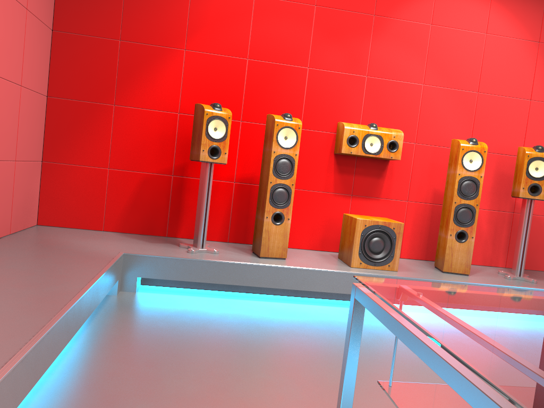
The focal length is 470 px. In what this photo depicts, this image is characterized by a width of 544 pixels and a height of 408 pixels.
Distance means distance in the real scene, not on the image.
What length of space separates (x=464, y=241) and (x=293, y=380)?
2.14 meters

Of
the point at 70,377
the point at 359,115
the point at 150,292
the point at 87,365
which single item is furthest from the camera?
the point at 359,115

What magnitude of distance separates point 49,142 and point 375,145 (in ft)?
8.37

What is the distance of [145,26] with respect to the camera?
367cm

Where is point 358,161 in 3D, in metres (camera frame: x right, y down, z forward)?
(0.73, -0.36, 3.98)

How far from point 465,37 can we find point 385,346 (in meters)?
2.82

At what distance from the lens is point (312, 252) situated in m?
3.91

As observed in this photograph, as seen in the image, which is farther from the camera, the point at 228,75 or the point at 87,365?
the point at 228,75

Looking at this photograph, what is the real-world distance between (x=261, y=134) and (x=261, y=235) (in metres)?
0.93

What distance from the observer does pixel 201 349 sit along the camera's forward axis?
2.24 m

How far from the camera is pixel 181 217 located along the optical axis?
3.83m

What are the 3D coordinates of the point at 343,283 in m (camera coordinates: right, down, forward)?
(0.49, 0.54, 3.23)

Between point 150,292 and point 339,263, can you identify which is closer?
point 150,292

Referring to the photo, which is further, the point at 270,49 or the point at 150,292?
the point at 270,49

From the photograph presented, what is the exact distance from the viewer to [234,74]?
3786 mm

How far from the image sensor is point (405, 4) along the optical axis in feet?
12.9

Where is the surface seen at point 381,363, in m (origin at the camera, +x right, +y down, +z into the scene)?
(0.54, 0.79, 2.33)

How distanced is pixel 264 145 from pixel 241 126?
43 centimetres

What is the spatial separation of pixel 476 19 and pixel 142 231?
10.9 ft

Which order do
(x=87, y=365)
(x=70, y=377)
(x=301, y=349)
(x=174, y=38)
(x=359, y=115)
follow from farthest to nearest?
(x=359, y=115) > (x=174, y=38) > (x=301, y=349) > (x=87, y=365) > (x=70, y=377)

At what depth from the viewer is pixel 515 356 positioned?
57 centimetres

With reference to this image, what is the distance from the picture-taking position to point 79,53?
11.9 feet

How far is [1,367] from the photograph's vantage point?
131 cm
